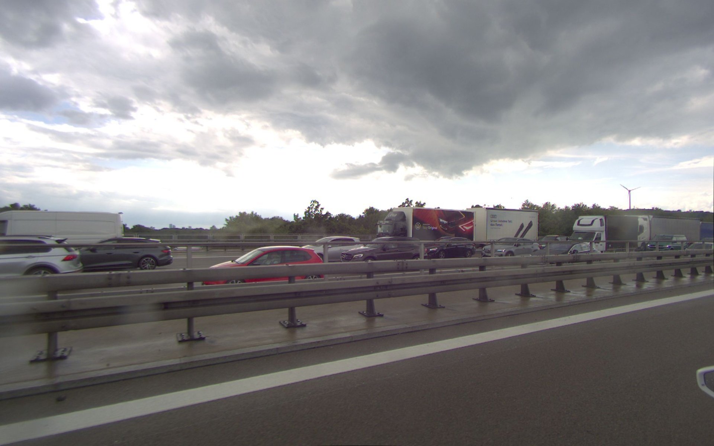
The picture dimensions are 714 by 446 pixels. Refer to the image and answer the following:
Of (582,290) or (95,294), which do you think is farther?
(582,290)

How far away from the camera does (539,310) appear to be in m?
6.36

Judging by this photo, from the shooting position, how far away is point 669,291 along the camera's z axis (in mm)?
8693

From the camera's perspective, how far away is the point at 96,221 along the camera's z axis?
1838 cm

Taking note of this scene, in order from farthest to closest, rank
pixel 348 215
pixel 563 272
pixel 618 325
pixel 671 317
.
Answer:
1. pixel 348 215
2. pixel 563 272
3. pixel 671 317
4. pixel 618 325

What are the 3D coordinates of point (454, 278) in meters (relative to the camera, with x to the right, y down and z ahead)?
(1.69, 0.91, 6.54)

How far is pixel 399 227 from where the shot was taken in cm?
2833

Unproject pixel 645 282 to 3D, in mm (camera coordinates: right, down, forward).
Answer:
(7474, 1427, 9587)

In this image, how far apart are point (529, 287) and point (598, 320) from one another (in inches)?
100

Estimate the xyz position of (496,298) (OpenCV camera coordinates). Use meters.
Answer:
(2.64, 1.35, 7.06)

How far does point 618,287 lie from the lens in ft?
28.4

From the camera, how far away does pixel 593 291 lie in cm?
821

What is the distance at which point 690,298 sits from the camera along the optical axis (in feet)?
26.1

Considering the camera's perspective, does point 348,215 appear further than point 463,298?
Yes

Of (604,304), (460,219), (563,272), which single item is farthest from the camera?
(460,219)

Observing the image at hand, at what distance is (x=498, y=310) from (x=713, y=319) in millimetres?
3468

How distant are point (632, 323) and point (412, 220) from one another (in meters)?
23.7

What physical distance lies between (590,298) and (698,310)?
5.49ft

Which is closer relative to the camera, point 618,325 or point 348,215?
point 618,325

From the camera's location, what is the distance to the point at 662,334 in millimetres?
5182

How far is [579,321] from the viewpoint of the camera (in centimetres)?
604

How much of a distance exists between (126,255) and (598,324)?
17052mm

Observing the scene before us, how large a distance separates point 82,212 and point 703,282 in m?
24.8
